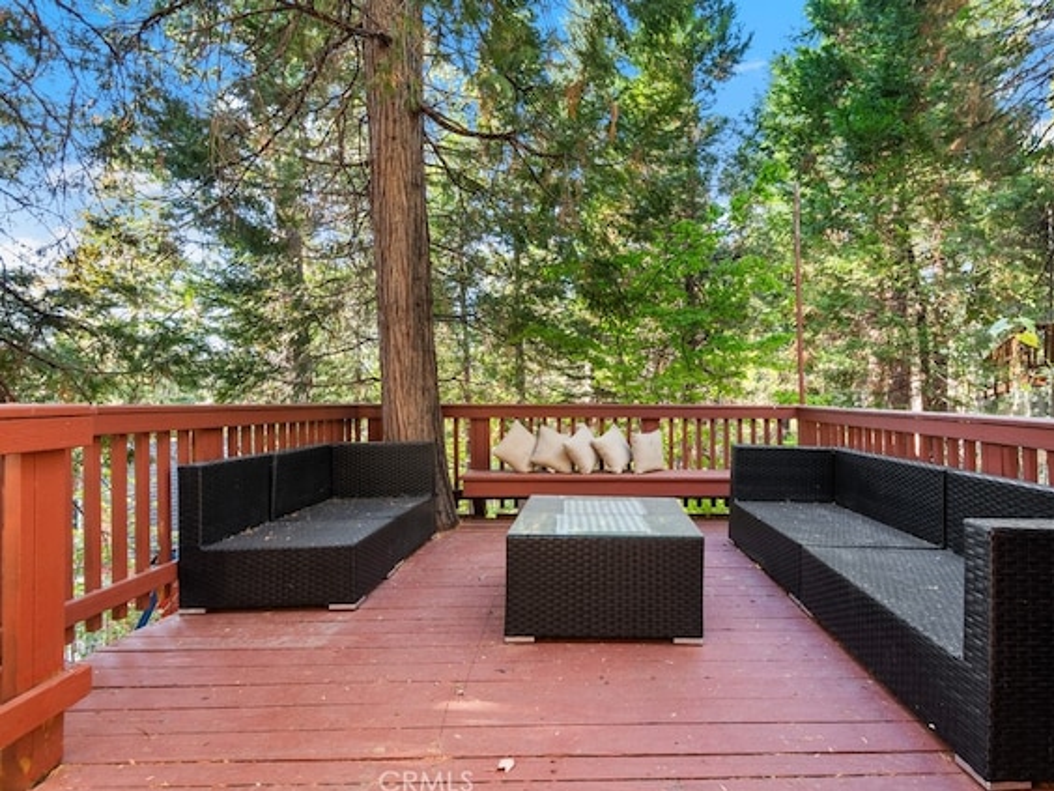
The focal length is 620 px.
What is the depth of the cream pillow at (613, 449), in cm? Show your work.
Edge pixels: (605, 431), (623, 472)
True size ≈ 35.2 cm
Size in pixels = √((623 − 605)² + (472 − 431)²) = 45 px
Depth = focal length × true size / size in pixels = 620 × 35.2 / 45 = 485.0 cm
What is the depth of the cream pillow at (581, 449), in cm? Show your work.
Edge pixels: (580, 424), (589, 474)
True size ≈ 39.1 cm
Size in pixels = √((589 − 580)² + (474 − 424)²) = 51 px
Depth = focal length × true size / size in pixels = 620 × 39.1 / 51 = 475.3 cm
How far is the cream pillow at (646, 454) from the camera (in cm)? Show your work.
Edge pixels: (649, 431), (649, 472)
True size ≈ 32.8 cm
Size in pixels = 472 − 431 = 41 px
Depth = focal length × true size / size in pixels = 620 × 32.8 / 41 = 496.0 cm
